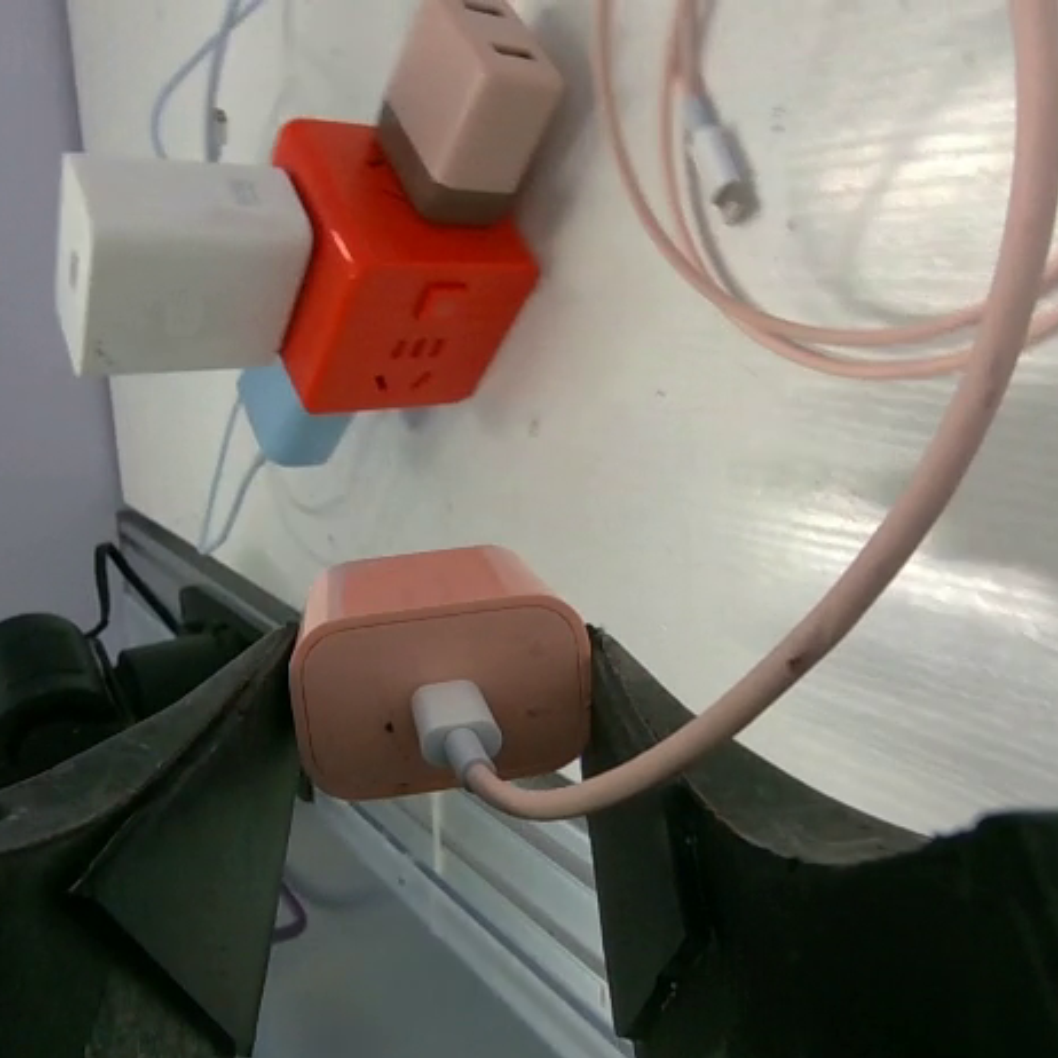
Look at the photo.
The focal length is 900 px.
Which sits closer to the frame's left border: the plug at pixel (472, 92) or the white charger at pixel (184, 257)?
the white charger
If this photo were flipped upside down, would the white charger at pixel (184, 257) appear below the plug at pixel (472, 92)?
no
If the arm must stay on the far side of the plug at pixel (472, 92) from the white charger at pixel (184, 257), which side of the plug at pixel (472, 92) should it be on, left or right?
right
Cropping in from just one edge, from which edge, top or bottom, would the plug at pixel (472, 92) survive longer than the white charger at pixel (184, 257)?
bottom
